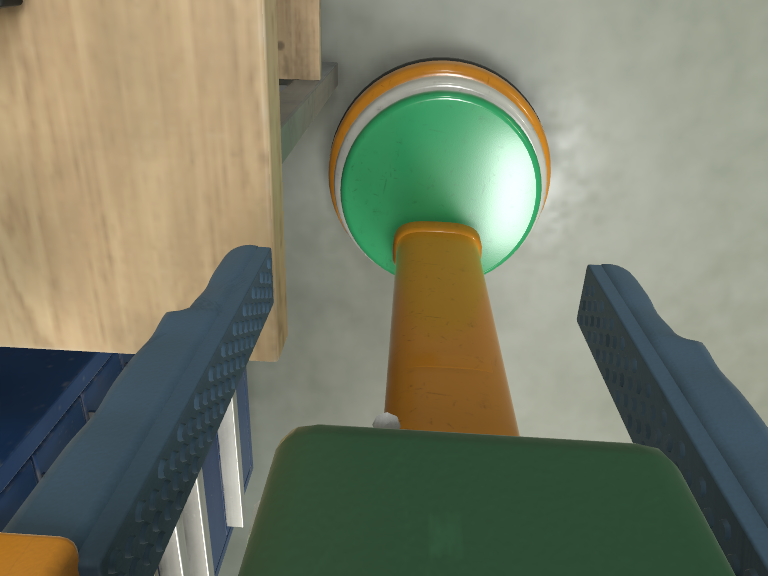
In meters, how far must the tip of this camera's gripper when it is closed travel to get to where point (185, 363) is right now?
0.073

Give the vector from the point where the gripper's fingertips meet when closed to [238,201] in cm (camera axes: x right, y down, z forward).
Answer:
(-10.1, -5.2, 22.4)

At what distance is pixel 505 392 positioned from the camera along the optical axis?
700 millimetres

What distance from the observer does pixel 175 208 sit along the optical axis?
1.299 ft

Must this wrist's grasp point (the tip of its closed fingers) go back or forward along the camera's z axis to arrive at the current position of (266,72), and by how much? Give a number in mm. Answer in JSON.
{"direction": "forward", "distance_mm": 191}

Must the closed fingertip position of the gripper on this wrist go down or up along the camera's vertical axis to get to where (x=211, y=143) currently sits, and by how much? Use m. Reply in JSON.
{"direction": "up", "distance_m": 0.084}

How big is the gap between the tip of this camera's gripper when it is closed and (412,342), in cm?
61.0

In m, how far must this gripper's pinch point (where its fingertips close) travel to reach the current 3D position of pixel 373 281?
1.244

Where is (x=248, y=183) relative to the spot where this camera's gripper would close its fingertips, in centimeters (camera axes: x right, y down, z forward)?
(-9.3, -6.2, 21.8)

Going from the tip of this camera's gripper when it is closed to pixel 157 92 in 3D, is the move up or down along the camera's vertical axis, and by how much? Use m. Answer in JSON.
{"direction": "up", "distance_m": 0.111}

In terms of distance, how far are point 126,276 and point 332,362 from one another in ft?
3.638

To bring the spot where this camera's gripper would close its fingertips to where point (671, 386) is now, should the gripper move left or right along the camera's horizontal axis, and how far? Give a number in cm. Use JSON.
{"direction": "right", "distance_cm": 4.0}

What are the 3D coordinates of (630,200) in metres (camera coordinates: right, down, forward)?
(0.505, -0.179, 1.304)

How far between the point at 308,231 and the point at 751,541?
1.309m

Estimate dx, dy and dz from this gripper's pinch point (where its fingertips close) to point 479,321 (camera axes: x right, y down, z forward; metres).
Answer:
(0.113, 0.045, 0.660)

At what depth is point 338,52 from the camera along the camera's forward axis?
120.3 centimetres

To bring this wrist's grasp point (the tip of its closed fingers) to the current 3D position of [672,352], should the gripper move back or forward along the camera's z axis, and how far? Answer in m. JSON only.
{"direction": "back", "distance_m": 0.045}

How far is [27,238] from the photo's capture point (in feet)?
1.344

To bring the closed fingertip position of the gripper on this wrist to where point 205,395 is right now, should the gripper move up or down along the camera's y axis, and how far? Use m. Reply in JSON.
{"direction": "down", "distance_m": 0.020}

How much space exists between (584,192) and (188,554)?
0.995 metres
